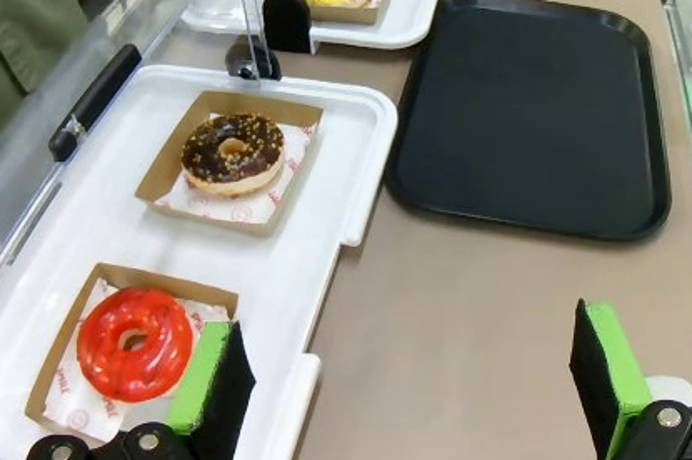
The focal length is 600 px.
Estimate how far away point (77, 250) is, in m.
0.495
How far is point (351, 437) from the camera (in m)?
0.387
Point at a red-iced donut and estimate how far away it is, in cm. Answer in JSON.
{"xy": [135, 339], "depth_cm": 41.1}
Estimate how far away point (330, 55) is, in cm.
66.7
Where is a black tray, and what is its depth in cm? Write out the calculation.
Pixel: (532, 127)
Edge pixels: (404, 91), (662, 136)
Apparent size = sqrt((662 - 404)^2 + (136 - 91)^2) = 262 px
Real size ≈ 26.7 cm
Depth = focal length * real size / apparent size = 600 * 26.7 / 262 = 61.1 cm
